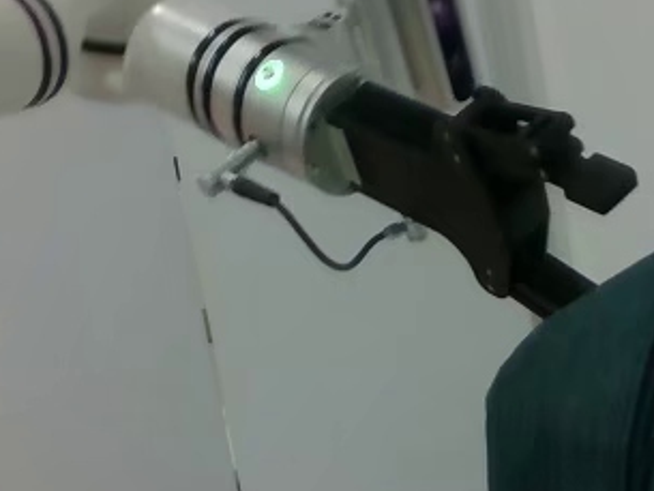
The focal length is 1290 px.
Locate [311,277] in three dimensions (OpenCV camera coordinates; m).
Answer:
(-0.017, 0.036, 1.440)

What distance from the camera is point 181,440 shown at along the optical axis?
144.2cm

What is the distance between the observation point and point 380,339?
4.707 ft

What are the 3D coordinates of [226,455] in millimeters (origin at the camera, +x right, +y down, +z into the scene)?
(-113, 234, 1443)

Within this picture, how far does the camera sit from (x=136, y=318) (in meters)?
1.453

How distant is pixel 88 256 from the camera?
1.454 m

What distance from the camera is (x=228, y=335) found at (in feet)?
4.751

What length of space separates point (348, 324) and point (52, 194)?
1.159 feet

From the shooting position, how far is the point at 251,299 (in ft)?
4.745

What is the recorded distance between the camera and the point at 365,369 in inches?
56.57

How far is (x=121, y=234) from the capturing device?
4.786 feet

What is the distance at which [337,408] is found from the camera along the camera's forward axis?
143.9cm

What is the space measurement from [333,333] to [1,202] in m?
0.387

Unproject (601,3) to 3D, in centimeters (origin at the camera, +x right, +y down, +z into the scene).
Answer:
(24.3, -21.4, 115.9)

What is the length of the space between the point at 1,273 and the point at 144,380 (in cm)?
19.2

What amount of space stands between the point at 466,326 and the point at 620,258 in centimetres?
26.3
